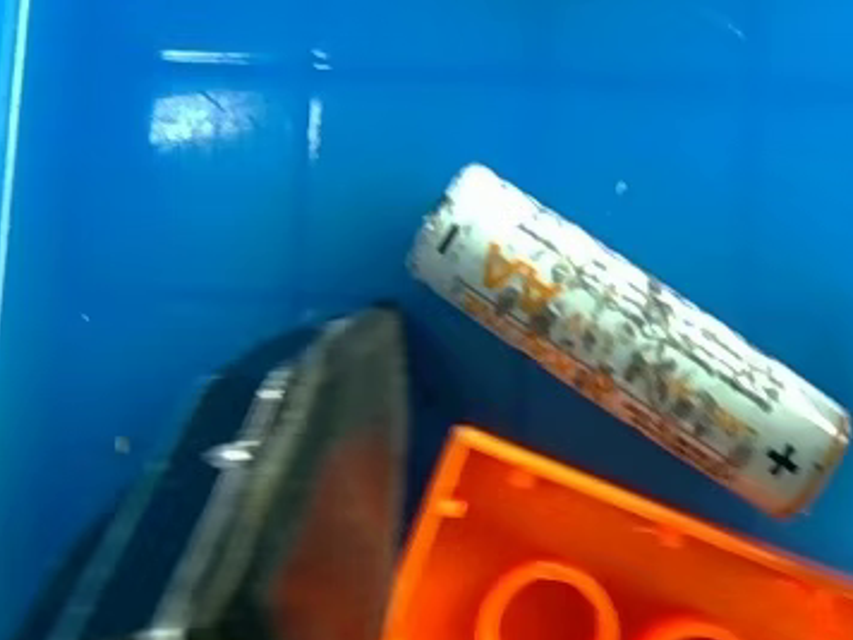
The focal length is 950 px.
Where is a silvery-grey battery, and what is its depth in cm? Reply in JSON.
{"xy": [545, 286], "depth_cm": 9.2}
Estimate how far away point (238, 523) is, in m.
0.061
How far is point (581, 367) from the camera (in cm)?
9.4
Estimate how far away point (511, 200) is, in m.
0.094
